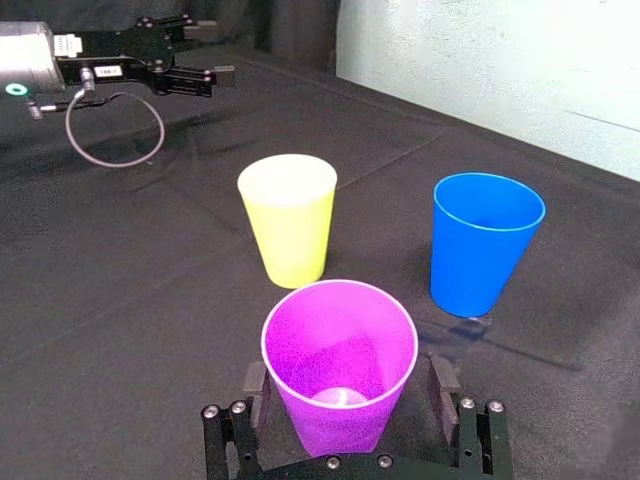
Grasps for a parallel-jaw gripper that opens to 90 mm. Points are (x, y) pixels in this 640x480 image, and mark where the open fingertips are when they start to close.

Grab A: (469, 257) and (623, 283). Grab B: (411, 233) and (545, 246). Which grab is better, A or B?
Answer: B

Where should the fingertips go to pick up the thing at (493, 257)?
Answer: [[412, 219], [547, 254]]

